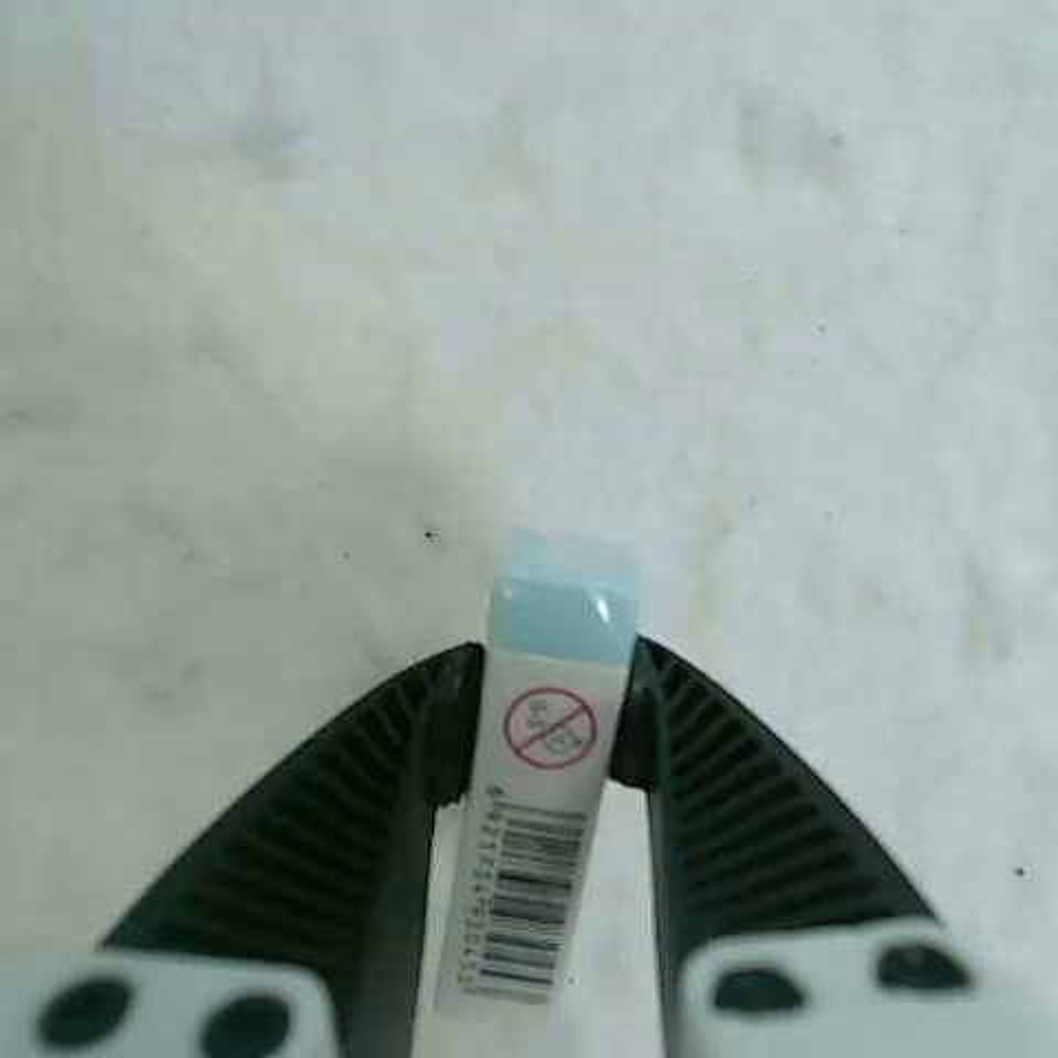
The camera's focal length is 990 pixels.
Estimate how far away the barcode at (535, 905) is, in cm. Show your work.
Real size ≈ 1.0 cm
Endpoints: (489, 898), (568, 910)
Apparent size = √((568 - 489)² + (910 - 898)²) = 80 px
Distance from the camera = focal length · real size / apparent size = 990 · 1.0 / 80 = 12.4 cm
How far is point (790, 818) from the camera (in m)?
0.10
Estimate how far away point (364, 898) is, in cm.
9.0
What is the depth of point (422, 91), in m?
0.18
